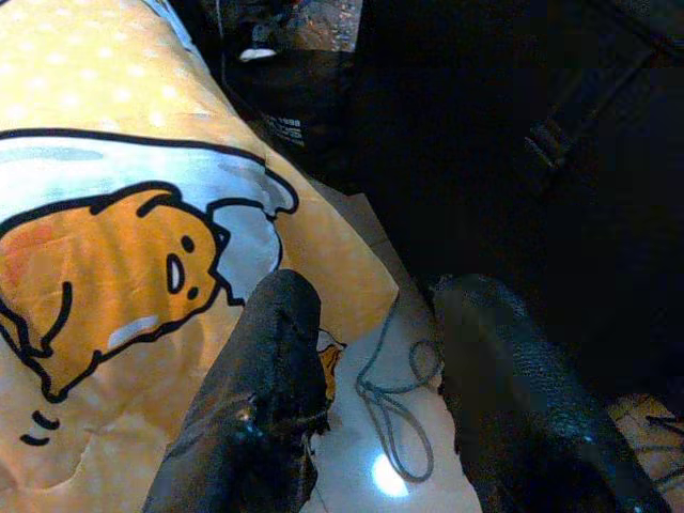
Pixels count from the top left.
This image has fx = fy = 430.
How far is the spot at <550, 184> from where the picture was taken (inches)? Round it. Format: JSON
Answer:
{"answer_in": 20}
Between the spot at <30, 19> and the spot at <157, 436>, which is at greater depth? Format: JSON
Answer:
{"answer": "spot at <157, 436>"}
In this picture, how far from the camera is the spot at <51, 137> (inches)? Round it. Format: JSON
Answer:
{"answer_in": 10}
